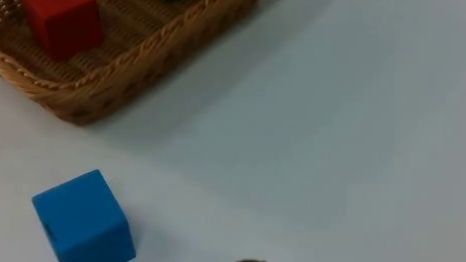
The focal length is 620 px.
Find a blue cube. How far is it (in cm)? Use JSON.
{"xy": [80, 214], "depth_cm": 40.4}
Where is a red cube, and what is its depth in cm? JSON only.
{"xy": [60, 7], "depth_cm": 51.8}
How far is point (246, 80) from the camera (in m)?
0.547
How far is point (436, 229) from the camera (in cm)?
44.6
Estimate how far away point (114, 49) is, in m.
0.561
